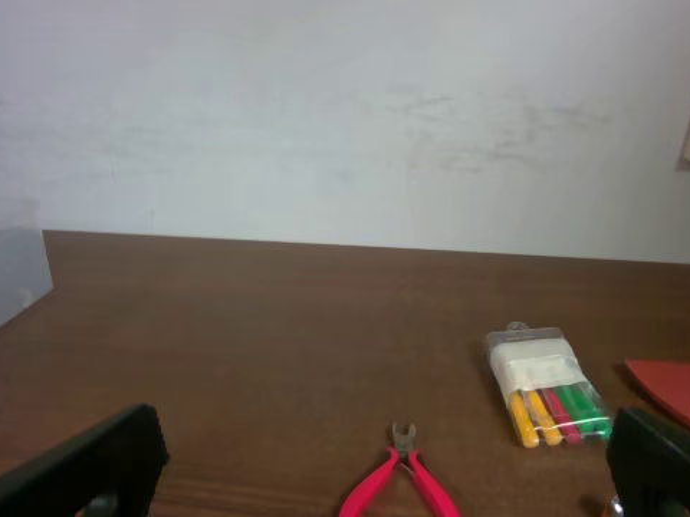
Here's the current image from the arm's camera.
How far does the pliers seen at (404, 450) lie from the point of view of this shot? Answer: 31.3 cm.
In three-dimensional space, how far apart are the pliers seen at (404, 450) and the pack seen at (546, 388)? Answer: 11.7 cm.
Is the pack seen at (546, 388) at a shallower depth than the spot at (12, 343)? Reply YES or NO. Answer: YES.
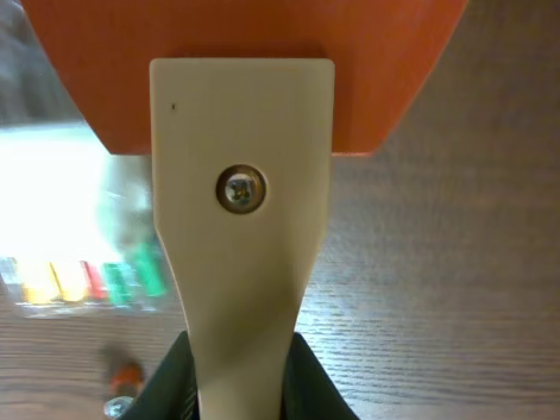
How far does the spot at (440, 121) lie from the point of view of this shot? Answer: 18.7 cm.
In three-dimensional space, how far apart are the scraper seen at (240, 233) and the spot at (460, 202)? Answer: 16.8 cm.
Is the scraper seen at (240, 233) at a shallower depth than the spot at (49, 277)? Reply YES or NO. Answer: YES.
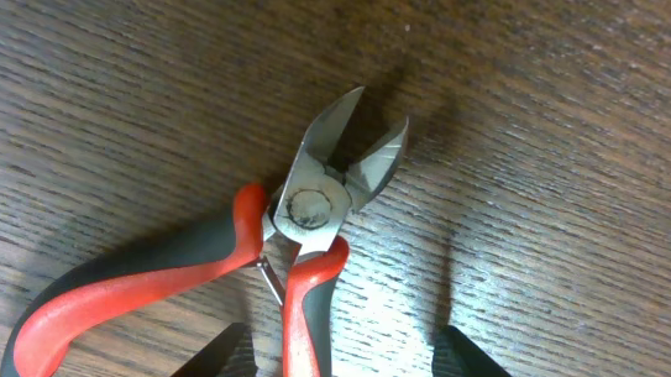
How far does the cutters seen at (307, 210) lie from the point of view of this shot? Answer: 7.4 cm.
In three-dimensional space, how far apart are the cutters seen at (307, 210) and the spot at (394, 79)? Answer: 2.8 cm.
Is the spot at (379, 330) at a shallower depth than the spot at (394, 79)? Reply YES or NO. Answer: NO.
